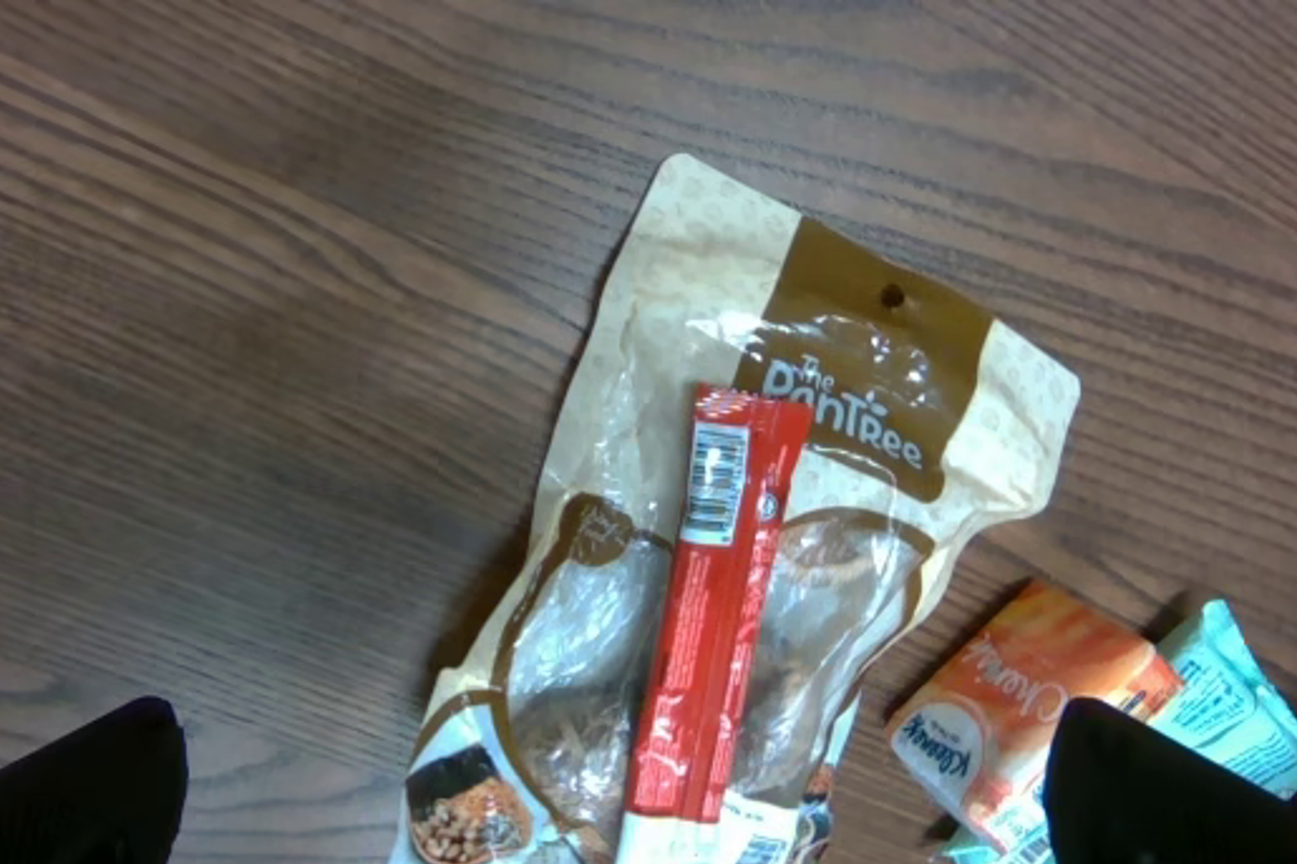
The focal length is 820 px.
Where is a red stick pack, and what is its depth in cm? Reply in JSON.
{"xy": [746, 426], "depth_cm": 22.1}
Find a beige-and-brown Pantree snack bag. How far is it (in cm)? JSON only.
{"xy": [754, 306], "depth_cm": 23.0}
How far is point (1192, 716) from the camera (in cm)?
27.3
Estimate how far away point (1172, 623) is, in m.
0.293
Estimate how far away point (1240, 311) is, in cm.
27.0
